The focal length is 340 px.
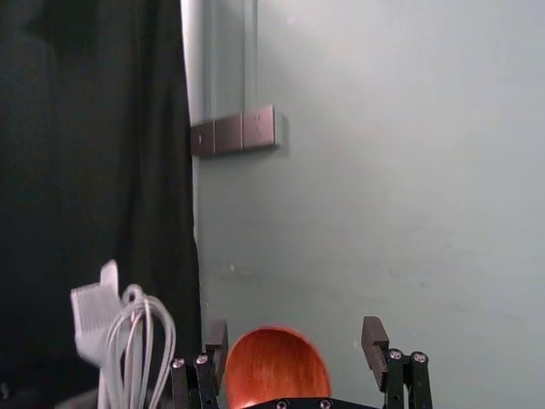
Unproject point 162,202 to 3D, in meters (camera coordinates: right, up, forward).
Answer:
(-0.274, 0.007, 0.838)

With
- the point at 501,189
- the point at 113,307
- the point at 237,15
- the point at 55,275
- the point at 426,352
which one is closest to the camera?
the point at 113,307

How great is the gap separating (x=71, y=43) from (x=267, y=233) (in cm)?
59.4

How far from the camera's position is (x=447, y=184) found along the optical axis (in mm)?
598

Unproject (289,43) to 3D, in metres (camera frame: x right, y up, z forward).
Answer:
(0.041, 0.365, 0.756)

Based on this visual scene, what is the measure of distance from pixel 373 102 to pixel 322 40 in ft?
0.605

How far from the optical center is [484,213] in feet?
1.864

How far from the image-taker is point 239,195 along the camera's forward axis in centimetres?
83.7

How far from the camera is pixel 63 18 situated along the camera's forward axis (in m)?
0.700

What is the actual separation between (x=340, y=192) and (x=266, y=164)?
19.3cm

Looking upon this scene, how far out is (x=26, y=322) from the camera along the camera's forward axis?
0.663 meters

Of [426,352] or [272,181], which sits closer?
[426,352]

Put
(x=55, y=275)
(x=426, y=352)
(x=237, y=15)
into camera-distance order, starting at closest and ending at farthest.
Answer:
(x=426, y=352), (x=55, y=275), (x=237, y=15)

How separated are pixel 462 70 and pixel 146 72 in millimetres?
684

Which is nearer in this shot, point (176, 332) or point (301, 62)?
point (301, 62)

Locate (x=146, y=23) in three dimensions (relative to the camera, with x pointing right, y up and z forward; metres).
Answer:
(-0.307, 0.443, 0.811)

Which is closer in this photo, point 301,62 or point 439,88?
point 439,88

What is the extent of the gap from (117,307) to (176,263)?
0.631m

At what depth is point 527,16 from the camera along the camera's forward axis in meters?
0.537

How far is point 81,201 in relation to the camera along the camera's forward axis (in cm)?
72.5

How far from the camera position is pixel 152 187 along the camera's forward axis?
82.3 cm

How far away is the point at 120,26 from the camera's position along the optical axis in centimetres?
77.0

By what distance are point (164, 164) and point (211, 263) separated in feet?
0.930
